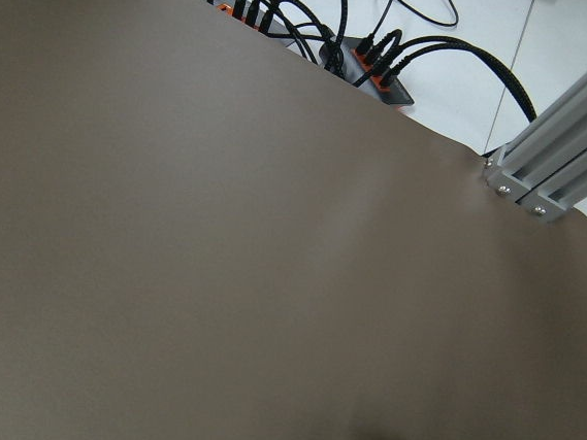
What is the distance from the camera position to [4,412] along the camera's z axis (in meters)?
0.24

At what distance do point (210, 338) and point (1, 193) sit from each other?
0.495 ft

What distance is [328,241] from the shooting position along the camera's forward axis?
329mm

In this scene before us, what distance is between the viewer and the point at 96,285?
10.91 inches

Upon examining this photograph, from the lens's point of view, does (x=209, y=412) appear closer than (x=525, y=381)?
Yes

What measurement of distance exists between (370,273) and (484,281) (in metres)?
0.09

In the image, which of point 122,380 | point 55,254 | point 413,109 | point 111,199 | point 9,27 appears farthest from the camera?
point 413,109

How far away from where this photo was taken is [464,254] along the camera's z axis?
1.158ft

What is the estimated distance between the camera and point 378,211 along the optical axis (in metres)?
0.35

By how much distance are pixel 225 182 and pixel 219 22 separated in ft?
0.51

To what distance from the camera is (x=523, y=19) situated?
0.65 meters

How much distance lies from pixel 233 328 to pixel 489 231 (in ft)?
0.69

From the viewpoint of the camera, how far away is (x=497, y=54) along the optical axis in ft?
1.97

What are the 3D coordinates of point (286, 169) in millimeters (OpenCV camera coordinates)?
(-5, -37, 348)

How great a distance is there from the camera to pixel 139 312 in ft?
0.91

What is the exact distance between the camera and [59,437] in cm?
23.9

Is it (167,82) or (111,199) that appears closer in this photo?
(111,199)

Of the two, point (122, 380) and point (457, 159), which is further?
point (457, 159)

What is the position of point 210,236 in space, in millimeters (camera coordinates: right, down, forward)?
(-53, 11, 309)

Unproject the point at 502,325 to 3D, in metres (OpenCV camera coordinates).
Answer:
(0.146, 0.073, 0.331)

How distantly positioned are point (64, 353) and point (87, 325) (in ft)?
0.06

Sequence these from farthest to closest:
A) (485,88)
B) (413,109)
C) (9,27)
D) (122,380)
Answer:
(485,88) > (413,109) > (9,27) > (122,380)

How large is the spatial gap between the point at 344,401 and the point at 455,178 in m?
0.20
